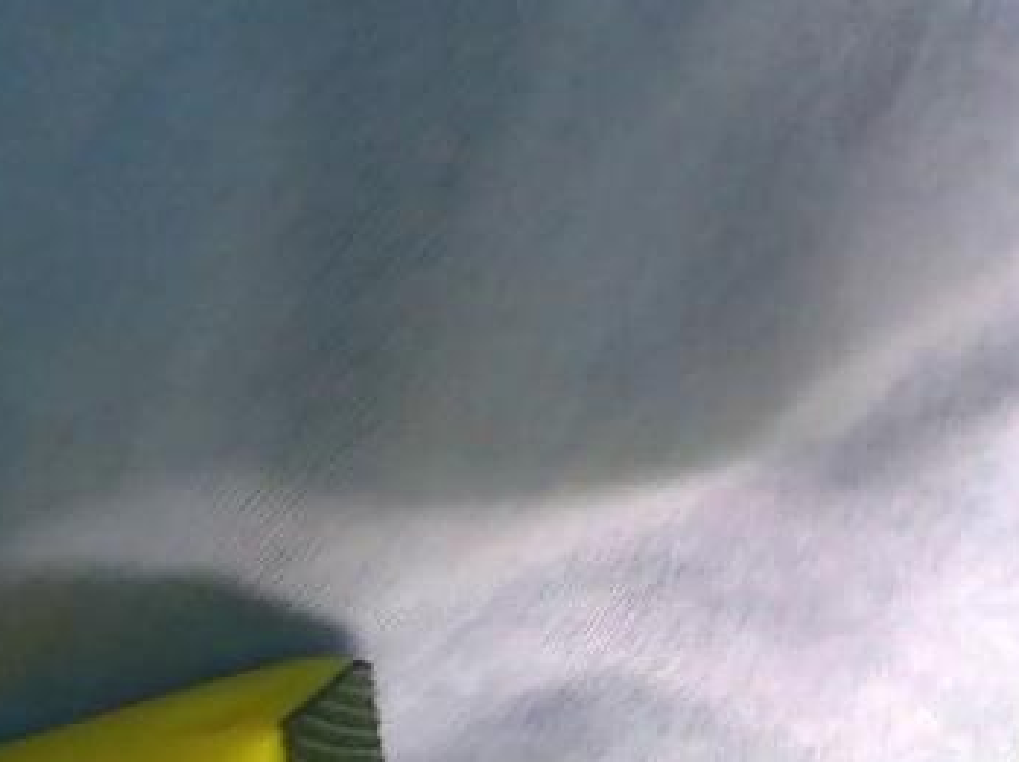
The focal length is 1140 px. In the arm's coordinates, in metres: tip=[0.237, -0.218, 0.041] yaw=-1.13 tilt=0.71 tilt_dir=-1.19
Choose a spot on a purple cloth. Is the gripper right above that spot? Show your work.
Purple cloth: pixel (681, 334)
Spot straight below the gripper: (524, 557)
Error right in the picture ≈ 0.019 m
Error up in the picture ≈ 0.019 m
Picture right, in the arm's axes = (cos(yaw), sin(yaw)) = (cos(-1.13), sin(-1.13)) = (0.427, -0.904)
Picture up, in the arm's axes = (-sin(yaw), cos(yaw)) = (0.904, 0.427)
Move = error right · picture right + error up · picture up = 0.019 · (0.427, -0.904) + 0.019 · (0.904, 0.427) = (0.025, -0.009) m
New position = tip + move = (0.237, -0.218) + (0.025, -0.009) = (0.262, -0.227) m
Distance to move = √(0.025² + (-0.009)²) = 0.027 m
Lined up (within 0.02 m)? 0.027 ≥ 0.02, so no
